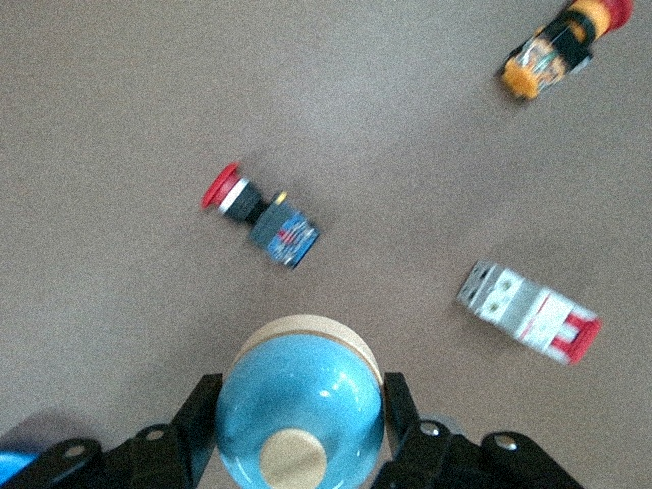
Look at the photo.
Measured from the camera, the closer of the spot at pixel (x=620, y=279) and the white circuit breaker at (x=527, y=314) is the white circuit breaker at (x=527, y=314).
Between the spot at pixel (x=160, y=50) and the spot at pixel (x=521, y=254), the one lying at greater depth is the spot at pixel (x=521, y=254).
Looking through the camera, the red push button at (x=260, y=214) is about 26.8 cm away.
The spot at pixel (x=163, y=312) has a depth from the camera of 29.8 cm.
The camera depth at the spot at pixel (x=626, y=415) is 34.0 cm.
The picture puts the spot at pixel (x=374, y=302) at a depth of 30.8 cm.
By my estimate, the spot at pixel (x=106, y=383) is 30.4 cm from the camera.
